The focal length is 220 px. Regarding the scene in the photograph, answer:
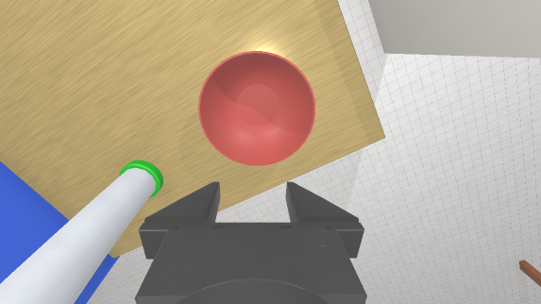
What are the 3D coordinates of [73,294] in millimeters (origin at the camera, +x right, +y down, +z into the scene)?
(-225, 161, 233)

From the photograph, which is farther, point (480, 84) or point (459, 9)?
point (480, 84)

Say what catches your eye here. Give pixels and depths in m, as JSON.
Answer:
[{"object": "bowl", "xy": [257, 108], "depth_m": 0.408}]

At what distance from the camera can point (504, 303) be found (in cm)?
178.0

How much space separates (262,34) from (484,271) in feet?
7.25

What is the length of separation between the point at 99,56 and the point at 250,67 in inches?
10.78

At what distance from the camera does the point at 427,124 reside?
1.13 metres

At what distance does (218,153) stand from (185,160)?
3.01 inches

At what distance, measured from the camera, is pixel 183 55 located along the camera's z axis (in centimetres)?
36.7

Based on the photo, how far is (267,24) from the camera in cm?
35.2

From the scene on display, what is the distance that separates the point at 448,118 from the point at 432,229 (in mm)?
746

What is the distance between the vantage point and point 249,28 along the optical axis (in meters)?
0.35

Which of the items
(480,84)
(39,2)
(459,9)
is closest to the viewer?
(39,2)

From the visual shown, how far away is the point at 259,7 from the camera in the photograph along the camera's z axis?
1.119 feet

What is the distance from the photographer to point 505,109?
3.642 ft

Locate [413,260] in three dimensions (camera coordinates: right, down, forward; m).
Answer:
(0.965, 0.741, 1.560)

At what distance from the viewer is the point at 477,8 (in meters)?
0.50

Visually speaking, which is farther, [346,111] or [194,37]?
[346,111]
